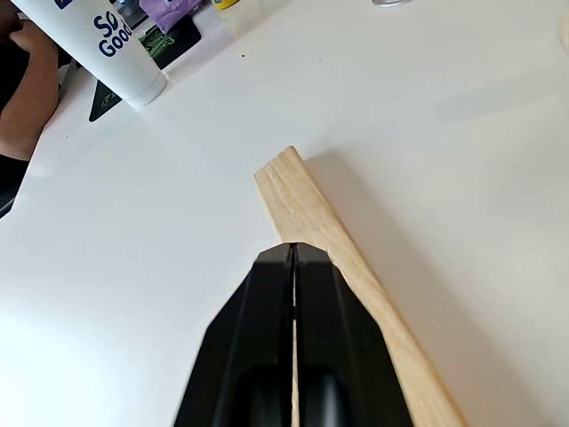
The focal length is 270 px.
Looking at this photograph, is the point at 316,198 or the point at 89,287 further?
the point at 89,287

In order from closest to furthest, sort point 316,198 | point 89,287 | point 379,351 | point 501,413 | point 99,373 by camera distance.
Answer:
point 379,351
point 501,413
point 316,198
point 99,373
point 89,287

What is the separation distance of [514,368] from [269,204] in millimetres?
135

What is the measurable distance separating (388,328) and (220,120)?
25.8 centimetres

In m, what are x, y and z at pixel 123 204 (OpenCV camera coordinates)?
(-0.173, -0.030, 0.280)

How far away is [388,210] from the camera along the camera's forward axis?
0.501ft

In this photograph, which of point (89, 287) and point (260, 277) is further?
point (89, 287)

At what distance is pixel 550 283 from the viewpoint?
0.107 metres

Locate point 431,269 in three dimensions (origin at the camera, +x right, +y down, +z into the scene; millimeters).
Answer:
(67, 17, 128)

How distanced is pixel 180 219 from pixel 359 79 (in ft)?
0.613

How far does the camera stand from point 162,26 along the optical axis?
1.671 ft

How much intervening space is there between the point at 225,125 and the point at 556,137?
0.814 ft

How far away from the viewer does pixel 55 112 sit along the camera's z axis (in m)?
0.608

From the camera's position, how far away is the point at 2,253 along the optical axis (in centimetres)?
34.7

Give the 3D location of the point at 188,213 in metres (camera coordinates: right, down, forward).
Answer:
(-0.086, -0.017, 0.229)

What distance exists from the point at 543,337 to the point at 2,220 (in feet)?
2.033

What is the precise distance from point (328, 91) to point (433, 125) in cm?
9.7

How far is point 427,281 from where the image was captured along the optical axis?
0.414 ft

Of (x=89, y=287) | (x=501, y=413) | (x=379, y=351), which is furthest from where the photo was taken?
(x=89, y=287)

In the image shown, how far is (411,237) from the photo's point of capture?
140 mm

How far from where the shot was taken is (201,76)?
353mm

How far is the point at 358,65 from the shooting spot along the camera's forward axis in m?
0.225

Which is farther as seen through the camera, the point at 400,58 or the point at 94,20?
the point at 94,20
